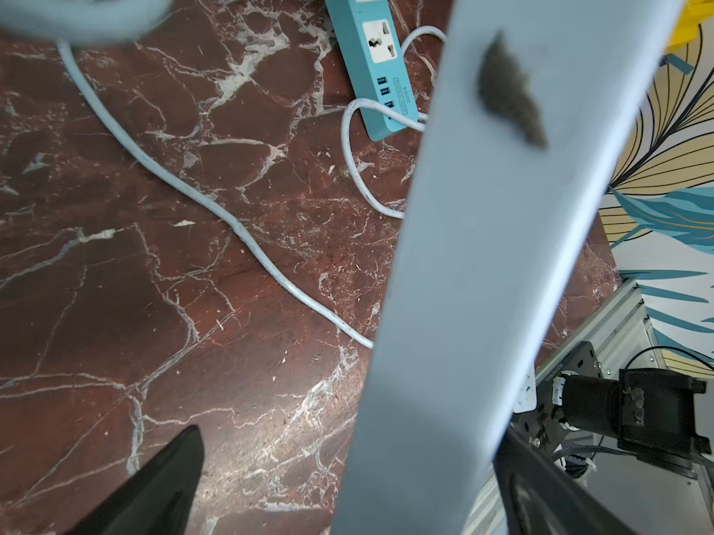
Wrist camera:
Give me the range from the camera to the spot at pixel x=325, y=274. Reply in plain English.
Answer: It's 0.284 meters away.
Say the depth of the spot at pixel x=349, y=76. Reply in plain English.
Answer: It's about 0.310 meters away.
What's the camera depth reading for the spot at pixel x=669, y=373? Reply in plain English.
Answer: 0.312 meters.
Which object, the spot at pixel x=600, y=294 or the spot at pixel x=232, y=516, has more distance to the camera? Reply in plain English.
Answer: the spot at pixel x=600, y=294
